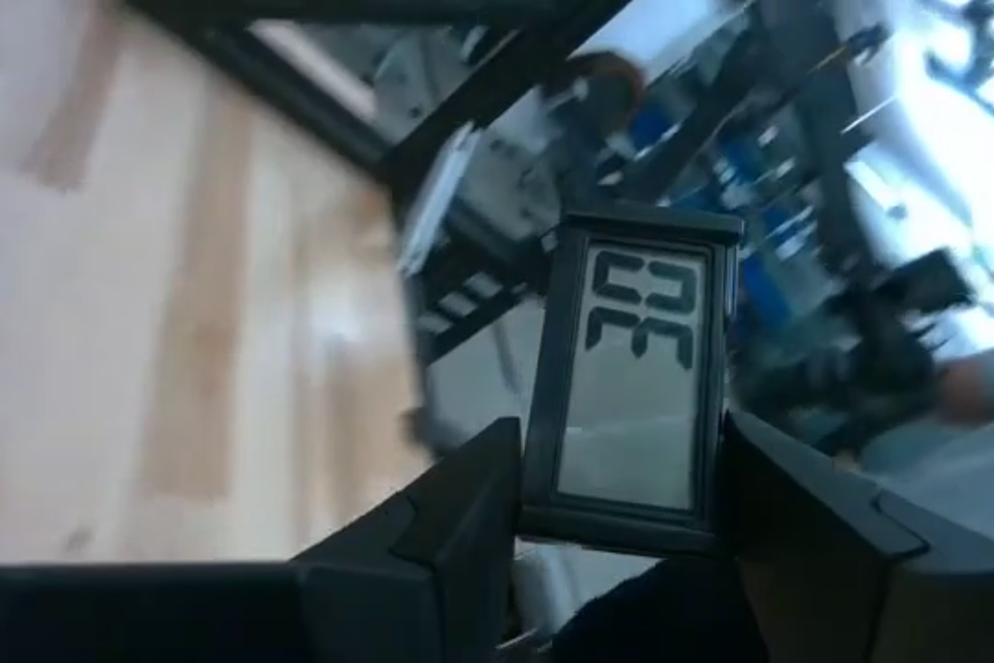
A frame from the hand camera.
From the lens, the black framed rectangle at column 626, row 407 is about 10 cm away.
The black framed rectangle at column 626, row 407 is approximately 3 cm in width.
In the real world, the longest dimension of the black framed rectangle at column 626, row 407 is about 6 cm.
